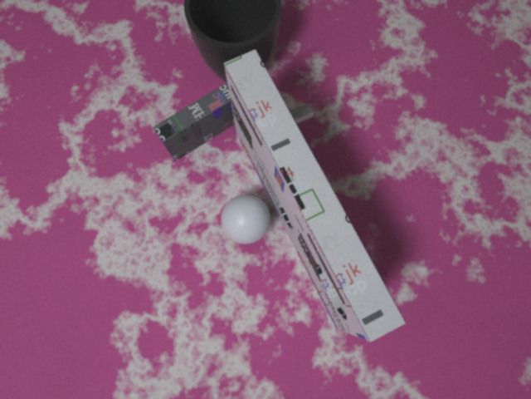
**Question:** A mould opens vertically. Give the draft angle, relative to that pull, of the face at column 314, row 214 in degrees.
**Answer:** 90°

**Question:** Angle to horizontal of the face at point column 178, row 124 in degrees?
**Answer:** 0°

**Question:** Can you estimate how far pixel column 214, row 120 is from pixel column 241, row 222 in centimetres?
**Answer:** 9.8 cm

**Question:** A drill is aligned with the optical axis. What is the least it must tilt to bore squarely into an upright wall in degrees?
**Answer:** 76°

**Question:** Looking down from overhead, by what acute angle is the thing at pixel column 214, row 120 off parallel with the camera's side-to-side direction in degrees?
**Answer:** 34°

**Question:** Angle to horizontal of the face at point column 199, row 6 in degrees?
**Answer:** 87°

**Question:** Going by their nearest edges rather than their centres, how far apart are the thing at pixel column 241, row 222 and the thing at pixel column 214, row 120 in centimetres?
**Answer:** 6.7 cm

